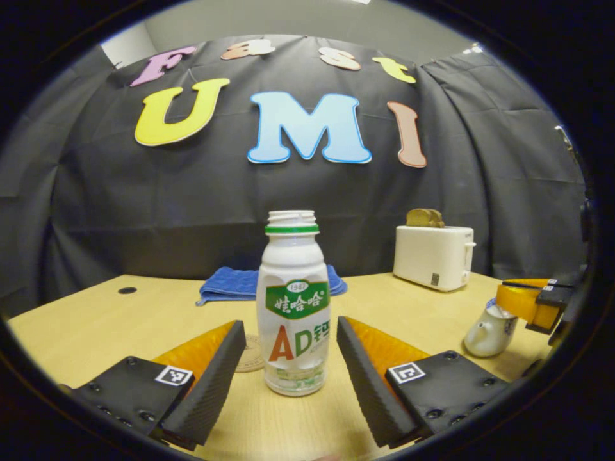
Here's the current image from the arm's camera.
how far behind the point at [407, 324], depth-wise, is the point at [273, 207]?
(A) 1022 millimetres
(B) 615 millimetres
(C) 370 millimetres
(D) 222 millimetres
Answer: (D)
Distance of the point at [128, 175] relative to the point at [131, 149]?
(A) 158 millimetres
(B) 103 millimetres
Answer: (B)
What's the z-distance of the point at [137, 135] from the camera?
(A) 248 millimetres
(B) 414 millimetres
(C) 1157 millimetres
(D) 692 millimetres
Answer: (B)
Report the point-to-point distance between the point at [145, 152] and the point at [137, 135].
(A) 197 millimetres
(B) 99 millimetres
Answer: (B)
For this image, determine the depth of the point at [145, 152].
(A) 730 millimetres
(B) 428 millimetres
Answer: (B)
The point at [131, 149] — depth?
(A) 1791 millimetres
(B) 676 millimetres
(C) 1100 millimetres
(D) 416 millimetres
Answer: (D)
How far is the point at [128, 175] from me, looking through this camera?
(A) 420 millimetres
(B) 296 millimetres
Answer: (A)
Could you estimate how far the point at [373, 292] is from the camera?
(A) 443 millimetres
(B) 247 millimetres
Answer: (A)
